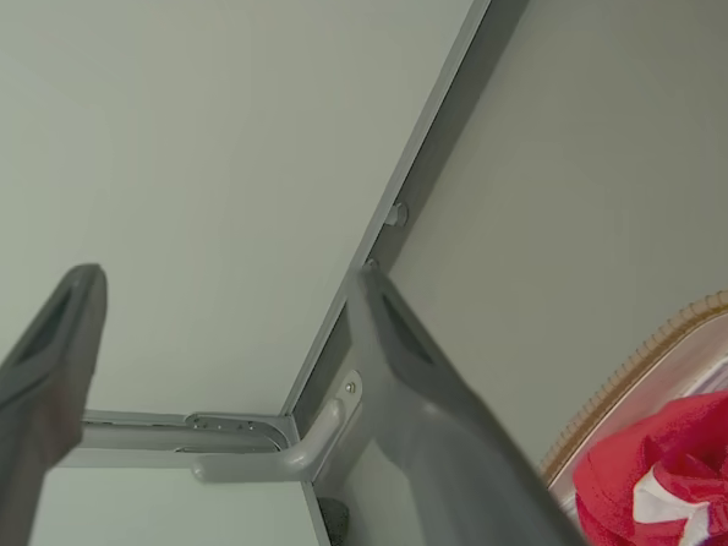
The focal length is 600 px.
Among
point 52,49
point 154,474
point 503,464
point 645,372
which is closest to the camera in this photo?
point 503,464

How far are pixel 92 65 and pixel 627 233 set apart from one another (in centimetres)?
49.8

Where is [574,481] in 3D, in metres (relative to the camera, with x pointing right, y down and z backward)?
(0.122, 0.124, -0.407)

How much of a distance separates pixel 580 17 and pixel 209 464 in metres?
0.656

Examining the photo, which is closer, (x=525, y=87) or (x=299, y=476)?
(x=525, y=87)

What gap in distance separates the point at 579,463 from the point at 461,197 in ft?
1.279

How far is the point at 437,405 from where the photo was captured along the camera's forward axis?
86 mm

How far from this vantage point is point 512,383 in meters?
0.646

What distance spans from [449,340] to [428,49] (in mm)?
322

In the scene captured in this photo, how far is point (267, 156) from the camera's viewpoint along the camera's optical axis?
26.13 inches

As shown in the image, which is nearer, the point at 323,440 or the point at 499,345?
the point at 499,345

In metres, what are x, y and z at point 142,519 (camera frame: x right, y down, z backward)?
(-0.263, 0.301, -0.700)

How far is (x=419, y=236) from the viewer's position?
0.811 m

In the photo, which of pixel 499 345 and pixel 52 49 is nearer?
pixel 52 49

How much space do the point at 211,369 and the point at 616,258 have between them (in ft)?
1.726

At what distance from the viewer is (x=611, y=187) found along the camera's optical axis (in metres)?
0.569

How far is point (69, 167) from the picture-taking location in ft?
1.923

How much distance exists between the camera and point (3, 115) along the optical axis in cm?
52.8

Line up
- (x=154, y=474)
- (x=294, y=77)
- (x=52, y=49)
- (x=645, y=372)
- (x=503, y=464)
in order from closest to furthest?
(x=503, y=464)
(x=645, y=372)
(x=52, y=49)
(x=294, y=77)
(x=154, y=474)

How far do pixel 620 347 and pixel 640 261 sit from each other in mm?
70

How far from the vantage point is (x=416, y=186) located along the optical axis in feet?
2.707

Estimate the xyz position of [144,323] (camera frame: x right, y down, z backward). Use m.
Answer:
(-0.283, 0.070, -0.755)

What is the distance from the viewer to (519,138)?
2.202ft
